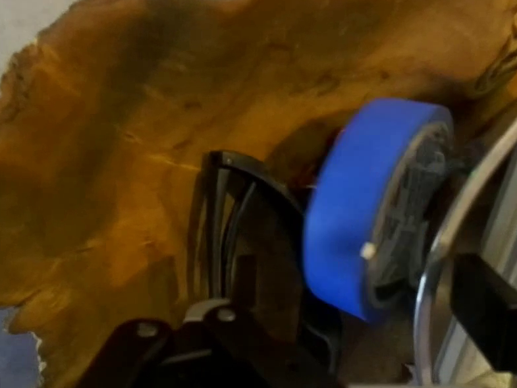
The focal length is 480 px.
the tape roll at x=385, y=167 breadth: 4.4 cm
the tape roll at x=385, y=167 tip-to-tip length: 8.3 cm
